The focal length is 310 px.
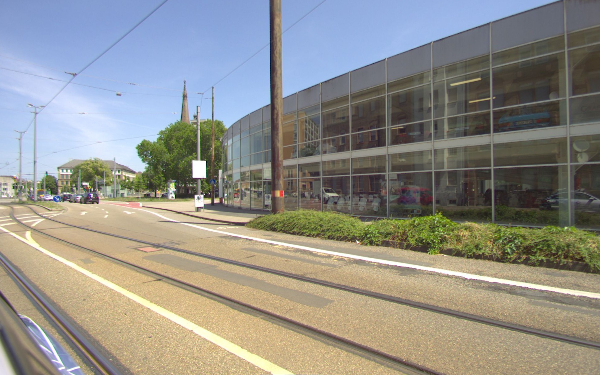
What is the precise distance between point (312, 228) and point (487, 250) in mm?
5127

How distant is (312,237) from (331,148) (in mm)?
8362

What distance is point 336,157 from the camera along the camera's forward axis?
52.5ft

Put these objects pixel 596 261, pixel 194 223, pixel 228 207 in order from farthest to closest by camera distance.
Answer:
1. pixel 228 207
2. pixel 194 223
3. pixel 596 261

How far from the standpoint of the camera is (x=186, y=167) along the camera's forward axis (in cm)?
7078

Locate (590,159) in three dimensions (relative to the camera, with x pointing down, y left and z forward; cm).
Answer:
(-85, -942, 996)

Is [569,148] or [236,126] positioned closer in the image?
[569,148]

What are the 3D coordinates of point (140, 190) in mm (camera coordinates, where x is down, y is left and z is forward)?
(813, 33623, 67509)

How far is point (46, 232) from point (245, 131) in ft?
47.1

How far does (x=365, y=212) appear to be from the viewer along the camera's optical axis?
1565cm

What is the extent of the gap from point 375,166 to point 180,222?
1107 centimetres

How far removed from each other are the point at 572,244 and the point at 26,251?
1268 cm

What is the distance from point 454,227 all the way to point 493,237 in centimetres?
92

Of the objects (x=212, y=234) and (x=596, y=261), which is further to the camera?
(x=212, y=234)

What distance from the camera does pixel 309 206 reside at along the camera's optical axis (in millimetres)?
18693

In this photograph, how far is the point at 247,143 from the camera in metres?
25.6

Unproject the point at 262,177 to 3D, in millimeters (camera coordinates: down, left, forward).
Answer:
(-575, 2307, 21642)

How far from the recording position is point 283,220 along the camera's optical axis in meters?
11.9

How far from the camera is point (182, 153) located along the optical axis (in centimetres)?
7910

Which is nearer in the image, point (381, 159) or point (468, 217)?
point (468, 217)

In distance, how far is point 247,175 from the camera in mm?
25882

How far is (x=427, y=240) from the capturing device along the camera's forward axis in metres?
7.58

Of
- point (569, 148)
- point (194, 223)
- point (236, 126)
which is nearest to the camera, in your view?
point (569, 148)
